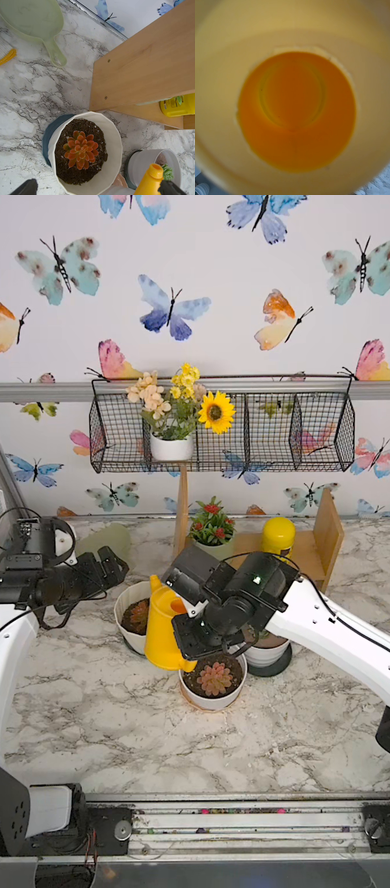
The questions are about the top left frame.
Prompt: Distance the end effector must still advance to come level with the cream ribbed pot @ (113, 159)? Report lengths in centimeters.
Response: 14.6 cm along the approach axis.

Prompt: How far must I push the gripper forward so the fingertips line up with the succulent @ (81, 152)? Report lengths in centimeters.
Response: Roughly 12.0 cm.

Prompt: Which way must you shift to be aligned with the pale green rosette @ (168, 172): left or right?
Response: Right, I think.

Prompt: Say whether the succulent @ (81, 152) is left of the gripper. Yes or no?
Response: yes

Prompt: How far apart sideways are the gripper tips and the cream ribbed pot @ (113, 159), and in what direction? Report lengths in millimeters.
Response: That's 32 mm right.

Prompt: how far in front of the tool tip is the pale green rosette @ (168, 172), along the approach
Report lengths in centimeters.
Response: Around 18.3 cm to go.

